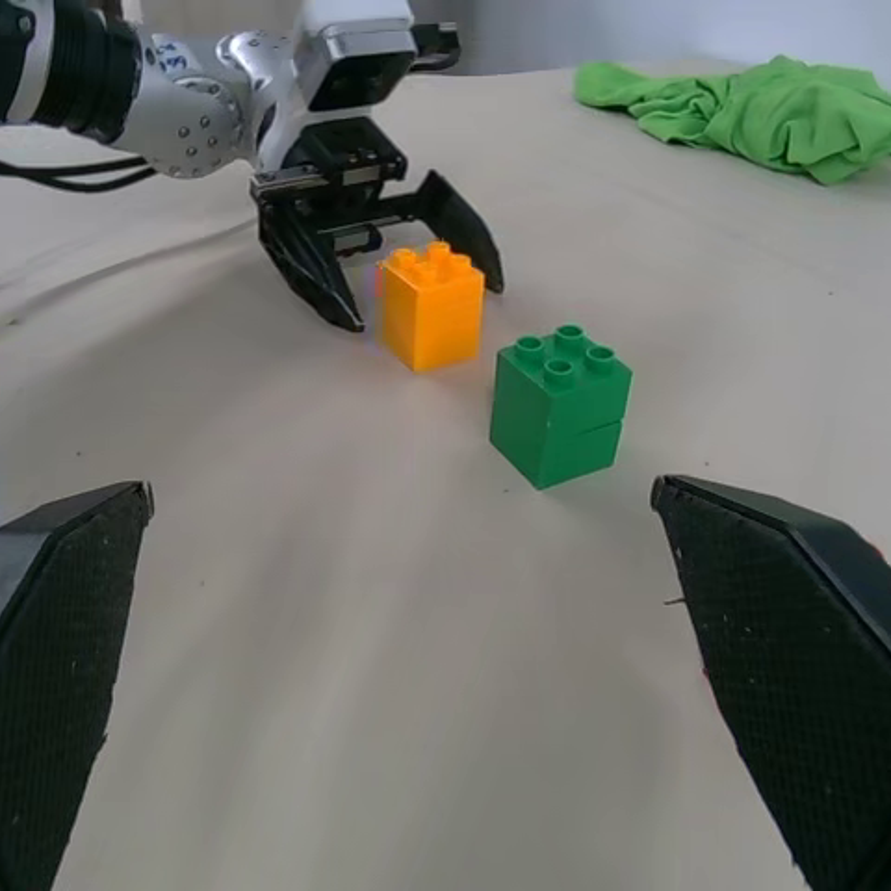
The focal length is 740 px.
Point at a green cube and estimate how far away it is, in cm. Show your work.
Pixel: (561, 388)
Edges: (495, 400), (624, 413)
Size in the image = sqrt((624 - 495)^2 + (413 - 400)^2) = 130 px
True size ≈ 4.2 cm
Depth = focal length * true size / size in the image = 740 * 4.2 / 130 = 23.9 cm
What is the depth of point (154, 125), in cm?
34.5
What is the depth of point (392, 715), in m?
0.178
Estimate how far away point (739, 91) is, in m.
0.544
